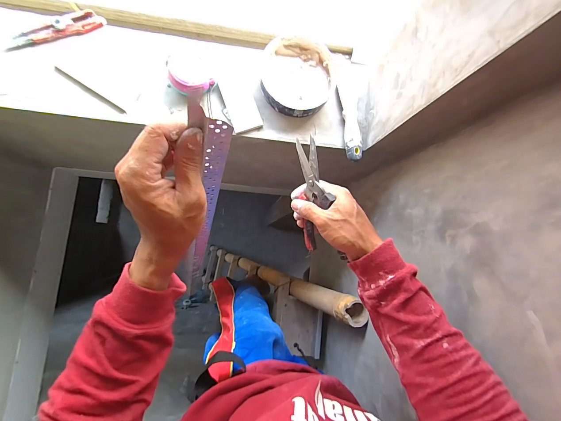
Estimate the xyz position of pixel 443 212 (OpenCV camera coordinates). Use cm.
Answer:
(26.3, 0.3, 43.7)

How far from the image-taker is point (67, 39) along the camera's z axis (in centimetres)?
50.7

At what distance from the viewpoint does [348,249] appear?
328 millimetres

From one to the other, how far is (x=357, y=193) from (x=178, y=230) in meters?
0.647

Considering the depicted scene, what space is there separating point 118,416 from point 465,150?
0.534 m

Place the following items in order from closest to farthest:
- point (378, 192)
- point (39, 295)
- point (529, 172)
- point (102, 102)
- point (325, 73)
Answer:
point (529, 172) < point (102, 102) < point (325, 73) < point (378, 192) < point (39, 295)

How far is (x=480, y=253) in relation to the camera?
36.1cm

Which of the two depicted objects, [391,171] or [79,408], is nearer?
[79,408]

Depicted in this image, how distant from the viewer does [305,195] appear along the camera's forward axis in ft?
1.288

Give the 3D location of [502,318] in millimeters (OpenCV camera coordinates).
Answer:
(263, 128, 323)

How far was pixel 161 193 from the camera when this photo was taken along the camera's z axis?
0.710ft

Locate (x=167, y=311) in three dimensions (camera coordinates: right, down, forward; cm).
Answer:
(-11.8, 10.6, 28.5)

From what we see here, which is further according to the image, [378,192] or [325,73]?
[378,192]

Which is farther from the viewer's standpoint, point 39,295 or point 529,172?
point 39,295

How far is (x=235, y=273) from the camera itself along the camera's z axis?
5.881 ft

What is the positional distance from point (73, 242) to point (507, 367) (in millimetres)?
1402

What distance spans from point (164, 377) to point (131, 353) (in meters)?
1.265

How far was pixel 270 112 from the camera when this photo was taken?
0.542 meters

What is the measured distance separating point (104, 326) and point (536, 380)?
0.430 metres

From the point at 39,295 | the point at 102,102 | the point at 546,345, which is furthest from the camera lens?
the point at 39,295

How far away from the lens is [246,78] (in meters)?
0.536

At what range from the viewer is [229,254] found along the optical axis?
2221mm

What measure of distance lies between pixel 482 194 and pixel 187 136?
0.380 metres
